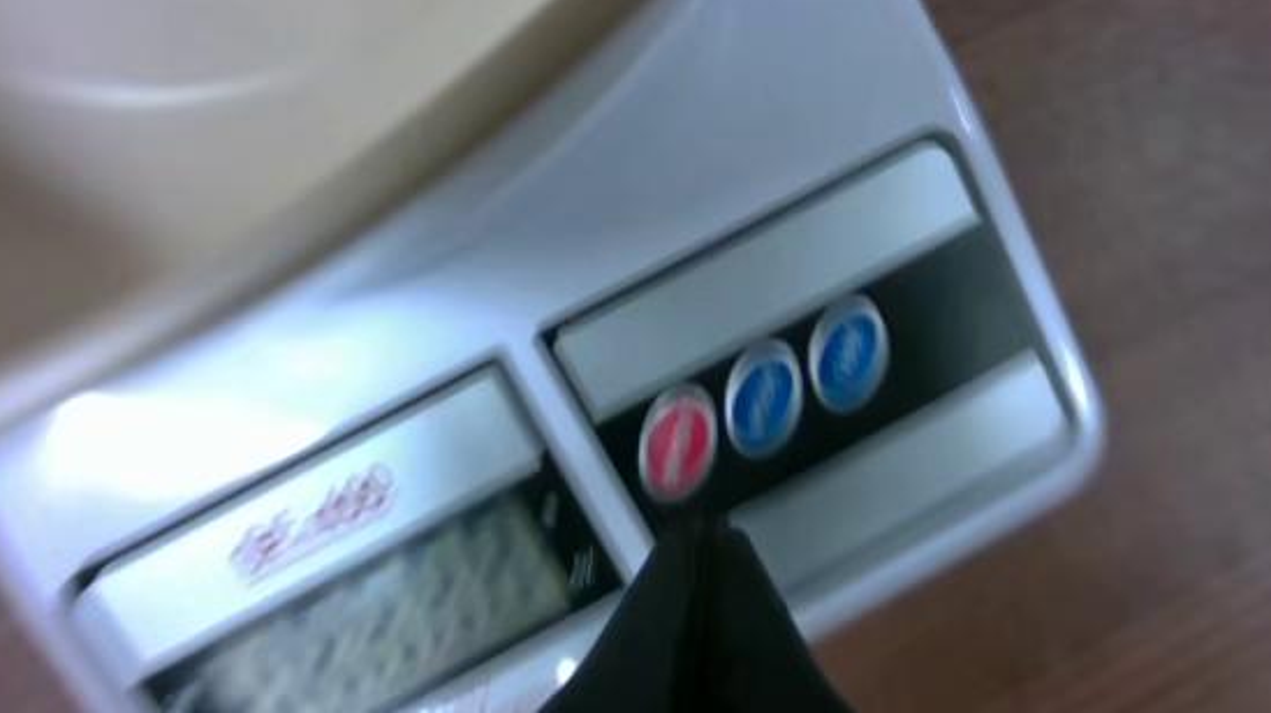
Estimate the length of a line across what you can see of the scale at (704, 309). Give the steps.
True size: about 15.3 cm
Edges: (61, 673), (991, 149)
Apparent size = sqrt((991 - 61)^2 + (673 - 149)^2) = 1067 px
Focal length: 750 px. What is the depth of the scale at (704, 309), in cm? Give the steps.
Distance = focal length * true size / apparent size = 750 * 15.3 / 1067 = 10.8 cm
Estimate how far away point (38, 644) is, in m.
0.123
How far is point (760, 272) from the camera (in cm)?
11.1
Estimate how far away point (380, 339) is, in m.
0.105
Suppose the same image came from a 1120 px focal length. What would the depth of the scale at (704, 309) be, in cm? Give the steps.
Distance = focal length * true size / apparent size = 1120 * 15.3 / 1067 = 16.1 cm
